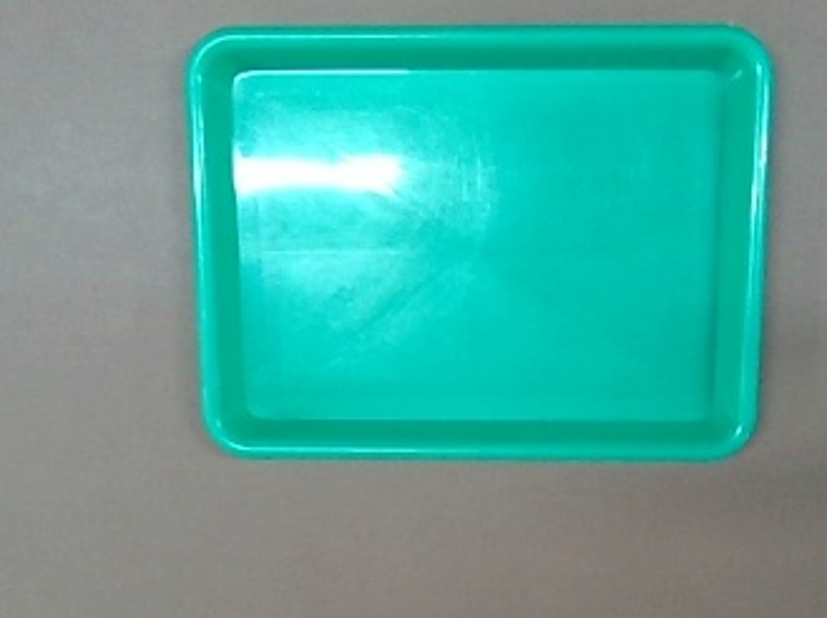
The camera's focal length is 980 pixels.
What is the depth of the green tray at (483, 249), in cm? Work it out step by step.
Physical span ≈ 33.7 cm
Edges: (194, 243), (765, 243)
Span in the image = 765 - 194 = 571 px
Depth = focal length * physical span / span in the image = 980 * 33.7 / 571 = 57.8 cm
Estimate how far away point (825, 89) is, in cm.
57.7
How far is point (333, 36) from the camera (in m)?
0.553
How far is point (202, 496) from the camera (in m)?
0.630
